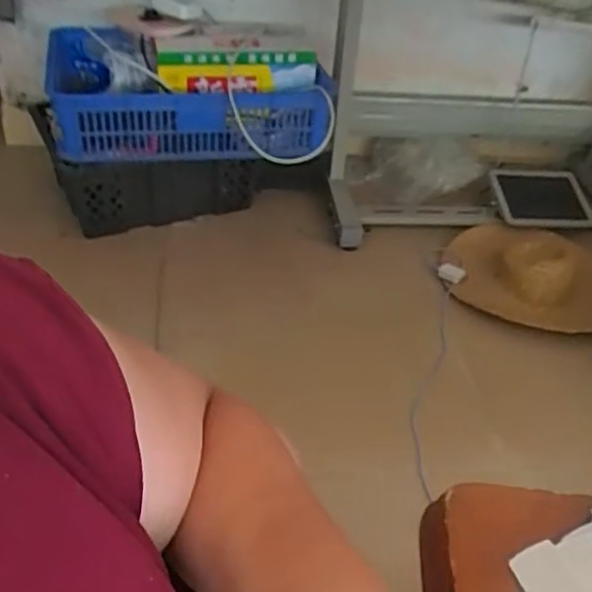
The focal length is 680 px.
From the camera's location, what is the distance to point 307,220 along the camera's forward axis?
1.615 meters

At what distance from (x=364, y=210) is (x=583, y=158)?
27.22 inches

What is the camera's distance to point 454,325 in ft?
4.659

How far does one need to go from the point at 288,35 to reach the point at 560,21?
0.696m

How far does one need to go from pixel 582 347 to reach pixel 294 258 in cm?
65.5

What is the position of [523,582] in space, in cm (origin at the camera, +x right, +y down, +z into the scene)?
(16.9, 21.3, 49.5)

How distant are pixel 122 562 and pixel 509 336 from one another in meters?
1.226

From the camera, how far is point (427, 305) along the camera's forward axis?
1.464 meters

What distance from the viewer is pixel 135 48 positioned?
1.450 meters

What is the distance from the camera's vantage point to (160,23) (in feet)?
4.593

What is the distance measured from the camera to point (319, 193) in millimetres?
1616

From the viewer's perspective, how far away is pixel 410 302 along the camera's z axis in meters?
1.472

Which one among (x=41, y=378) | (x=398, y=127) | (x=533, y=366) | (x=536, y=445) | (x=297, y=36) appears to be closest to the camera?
(x=41, y=378)

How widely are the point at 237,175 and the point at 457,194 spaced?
590 mm

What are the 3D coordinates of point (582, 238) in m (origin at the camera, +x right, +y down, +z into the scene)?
(0.758, -0.152, 1.779)

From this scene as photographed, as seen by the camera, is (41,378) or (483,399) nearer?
(41,378)

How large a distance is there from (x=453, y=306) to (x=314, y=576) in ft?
3.937

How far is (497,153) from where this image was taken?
74.55 inches

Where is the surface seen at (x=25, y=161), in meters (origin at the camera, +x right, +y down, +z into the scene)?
(-0.655, -0.326, 1.662)

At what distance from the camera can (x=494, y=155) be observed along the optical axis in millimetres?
1896

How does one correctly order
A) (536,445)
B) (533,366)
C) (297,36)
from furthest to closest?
(297,36) > (533,366) > (536,445)

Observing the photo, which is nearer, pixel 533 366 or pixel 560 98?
pixel 533 366
